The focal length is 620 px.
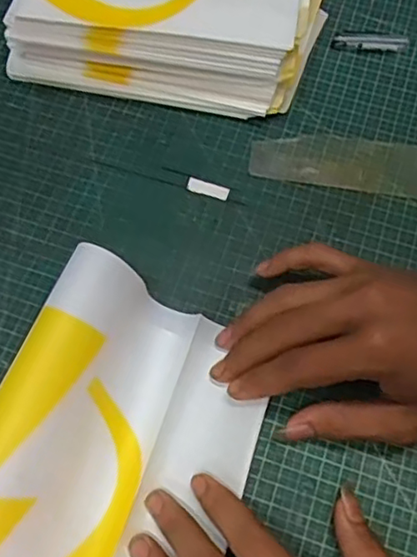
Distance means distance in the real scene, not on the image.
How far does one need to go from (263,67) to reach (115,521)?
0.28 metres

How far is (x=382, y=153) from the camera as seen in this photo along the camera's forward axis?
411 mm

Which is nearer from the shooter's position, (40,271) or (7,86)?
(40,271)

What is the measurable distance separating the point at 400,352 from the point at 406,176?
6.15 inches

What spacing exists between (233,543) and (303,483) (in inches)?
2.16

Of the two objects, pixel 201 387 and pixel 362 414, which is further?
pixel 201 387

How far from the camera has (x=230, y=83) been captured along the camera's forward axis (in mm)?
402

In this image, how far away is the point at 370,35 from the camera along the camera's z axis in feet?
1.47

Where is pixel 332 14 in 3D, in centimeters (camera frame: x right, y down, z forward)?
(9.4, -20.0, 45.9)

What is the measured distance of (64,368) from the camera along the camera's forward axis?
1.011ft

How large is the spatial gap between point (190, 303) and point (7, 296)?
0.11 meters

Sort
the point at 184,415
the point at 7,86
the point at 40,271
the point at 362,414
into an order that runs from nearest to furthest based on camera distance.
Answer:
the point at 362,414
the point at 184,415
the point at 40,271
the point at 7,86

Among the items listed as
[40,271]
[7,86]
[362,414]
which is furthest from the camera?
[7,86]

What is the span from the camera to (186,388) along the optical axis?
35.6 cm

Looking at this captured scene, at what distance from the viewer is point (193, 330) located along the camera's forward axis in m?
0.36

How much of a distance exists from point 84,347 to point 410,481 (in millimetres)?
183

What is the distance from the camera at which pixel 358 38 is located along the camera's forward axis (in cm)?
44.7

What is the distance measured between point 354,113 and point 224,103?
0.300 ft

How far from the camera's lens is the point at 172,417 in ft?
1.16

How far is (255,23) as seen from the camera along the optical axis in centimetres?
38.0

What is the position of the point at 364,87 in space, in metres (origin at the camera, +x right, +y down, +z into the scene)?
(0.111, -0.136, 0.434)

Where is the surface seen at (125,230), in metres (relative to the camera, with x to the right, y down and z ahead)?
(-0.053, -0.031, 0.397)
